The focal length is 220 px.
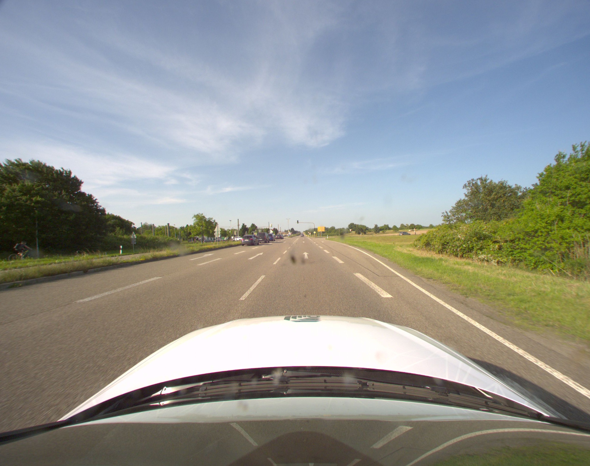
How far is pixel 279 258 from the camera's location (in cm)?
1353

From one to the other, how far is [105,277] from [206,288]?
4.96 metres

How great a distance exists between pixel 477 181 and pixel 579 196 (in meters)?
17.1

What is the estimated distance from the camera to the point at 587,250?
6983mm

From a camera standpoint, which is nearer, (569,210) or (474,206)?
(569,210)

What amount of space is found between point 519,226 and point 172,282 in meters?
12.9

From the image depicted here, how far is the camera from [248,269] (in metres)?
9.45

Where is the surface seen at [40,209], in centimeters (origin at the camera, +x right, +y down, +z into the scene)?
(-2582, -221, 2201)

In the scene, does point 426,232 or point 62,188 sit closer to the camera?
point 426,232

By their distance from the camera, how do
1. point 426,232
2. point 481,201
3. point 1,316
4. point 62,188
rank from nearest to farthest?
point 1,316, point 426,232, point 481,201, point 62,188

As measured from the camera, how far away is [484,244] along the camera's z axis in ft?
37.7

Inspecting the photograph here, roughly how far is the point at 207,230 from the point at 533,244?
2533 inches

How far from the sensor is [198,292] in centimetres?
587

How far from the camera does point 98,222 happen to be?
1096 inches

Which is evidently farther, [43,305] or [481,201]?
[481,201]

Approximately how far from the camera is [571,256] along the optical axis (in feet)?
24.0

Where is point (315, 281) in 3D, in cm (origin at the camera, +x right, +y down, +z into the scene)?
(50, 151, 680)

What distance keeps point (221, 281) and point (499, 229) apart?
38.8 ft

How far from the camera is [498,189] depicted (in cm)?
1981

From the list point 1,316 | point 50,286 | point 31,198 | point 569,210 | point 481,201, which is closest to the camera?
point 1,316

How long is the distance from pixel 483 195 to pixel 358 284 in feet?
71.6

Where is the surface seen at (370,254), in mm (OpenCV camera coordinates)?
(4934, 1541, 15394)

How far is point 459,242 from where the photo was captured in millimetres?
12189
